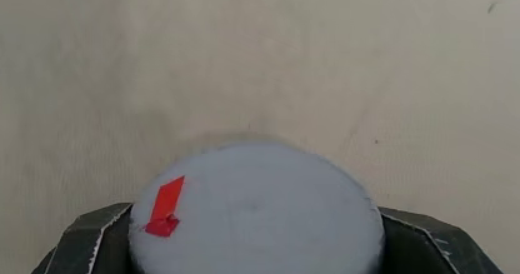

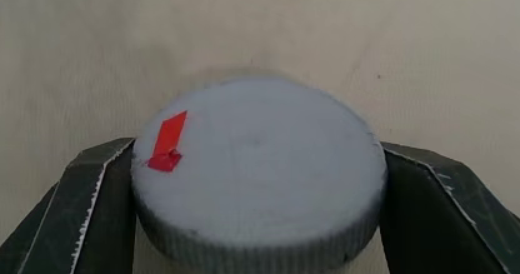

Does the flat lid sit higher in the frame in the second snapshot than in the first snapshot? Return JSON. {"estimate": "yes"}
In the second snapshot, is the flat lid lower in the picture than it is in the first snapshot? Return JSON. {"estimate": "no"}
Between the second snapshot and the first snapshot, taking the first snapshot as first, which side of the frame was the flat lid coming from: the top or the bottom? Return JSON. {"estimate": "the bottom"}
